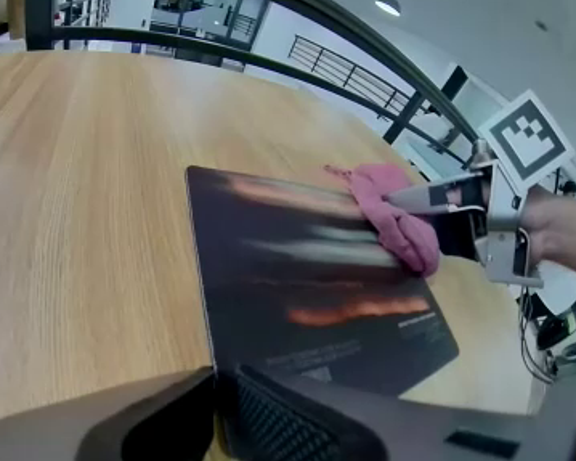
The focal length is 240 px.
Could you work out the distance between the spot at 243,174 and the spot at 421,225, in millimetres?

Taking depth into account, the spot at 243,174 and the spot at 421,225 are 187 millimetres apart.

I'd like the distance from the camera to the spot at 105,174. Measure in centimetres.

In camera coordinates, the spot at 105,174 has a depth of 13.9 centimetres.

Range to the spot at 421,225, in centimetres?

The depth of the spot at 421,225 is 25.1 centimetres.

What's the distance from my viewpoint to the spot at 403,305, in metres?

Relative to the camera, the spot at 403,305 sits at a depth of 0.209 metres.

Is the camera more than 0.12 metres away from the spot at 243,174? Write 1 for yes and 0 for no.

1

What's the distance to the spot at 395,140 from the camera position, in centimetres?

The z-distance from the camera to the spot at 395,140 is 119.8 centimetres.

